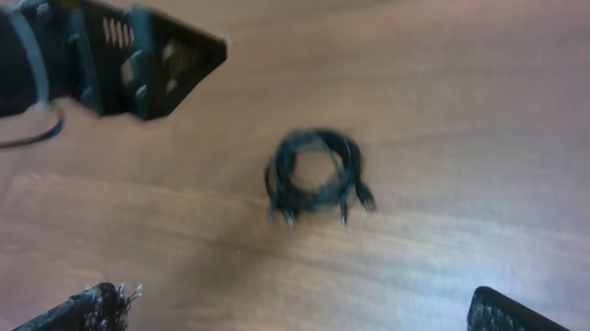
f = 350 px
Is point (357, 102) at less than 9 inches from the camera? Reply YES or NO.

NO

What is the distance between the camera and point (290, 145) (inches)? No need to be exact. Number only.

21

How far does point (140, 236) lie from the point of view of this shot (inches)? No need to be exact. Number only.

23

In this picture, how far from the camera is point (37, 326) (inches)? No need to be exact. Number only.

3

Which is the closer of the two, point (357, 117) or point (159, 75)?

point (159, 75)

distance camera point (166, 234)
Measure in inches. No need to be exact. Number only.

22

